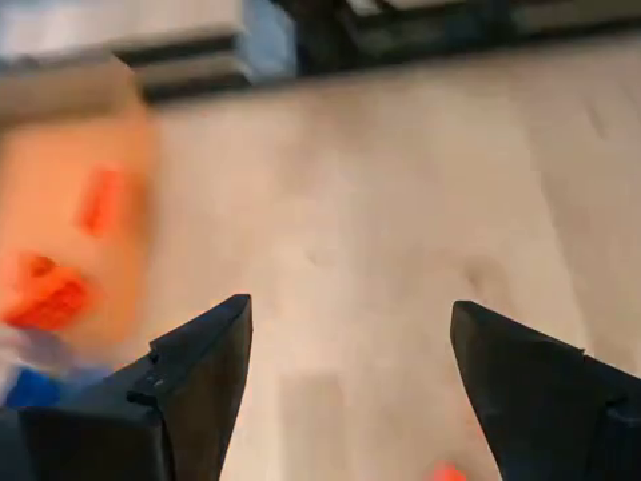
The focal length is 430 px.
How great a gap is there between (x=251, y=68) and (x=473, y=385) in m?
0.41

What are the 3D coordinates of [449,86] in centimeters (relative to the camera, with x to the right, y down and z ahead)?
(12.2, -14.6, 41.1)

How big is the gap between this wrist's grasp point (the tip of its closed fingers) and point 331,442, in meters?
0.24

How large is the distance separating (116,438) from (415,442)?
298 mm

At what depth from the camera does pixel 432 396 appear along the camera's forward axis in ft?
1.03

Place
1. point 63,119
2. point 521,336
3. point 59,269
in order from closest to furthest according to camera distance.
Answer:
point 521,336 < point 59,269 < point 63,119

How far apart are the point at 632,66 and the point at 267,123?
13.50 inches

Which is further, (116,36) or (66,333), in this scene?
(116,36)

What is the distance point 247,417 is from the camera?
1.067 ft

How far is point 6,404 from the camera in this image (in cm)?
33.0

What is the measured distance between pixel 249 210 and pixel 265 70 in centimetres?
14.9

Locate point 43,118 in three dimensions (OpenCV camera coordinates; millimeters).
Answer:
(-285, -126, 442)

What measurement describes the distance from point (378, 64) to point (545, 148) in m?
0.17

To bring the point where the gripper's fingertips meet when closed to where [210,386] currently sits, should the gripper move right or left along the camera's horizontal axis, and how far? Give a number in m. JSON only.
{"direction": "left", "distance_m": 0.029}

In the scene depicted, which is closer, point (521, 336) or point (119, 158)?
point (521, 336)

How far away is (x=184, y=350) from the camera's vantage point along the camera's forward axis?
0.07m

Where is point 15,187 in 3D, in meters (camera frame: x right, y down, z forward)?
(-0.302, -0.052, 0.424)

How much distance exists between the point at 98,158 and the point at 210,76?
0.455ft

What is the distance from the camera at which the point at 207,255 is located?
37.8cm

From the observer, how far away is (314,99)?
16.72 inches

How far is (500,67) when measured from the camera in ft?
1.35

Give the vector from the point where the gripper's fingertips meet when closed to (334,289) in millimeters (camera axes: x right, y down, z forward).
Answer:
(1, 20, 244)

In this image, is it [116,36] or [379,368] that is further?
[116,36]

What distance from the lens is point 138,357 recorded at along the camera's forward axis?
353 millimetres

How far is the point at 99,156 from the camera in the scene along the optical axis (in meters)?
0.43

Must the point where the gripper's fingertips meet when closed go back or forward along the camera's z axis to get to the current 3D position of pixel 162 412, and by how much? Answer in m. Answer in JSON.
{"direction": "back", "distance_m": 0.051}

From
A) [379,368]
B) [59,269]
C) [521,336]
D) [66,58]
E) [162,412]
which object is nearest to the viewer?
[162,412]
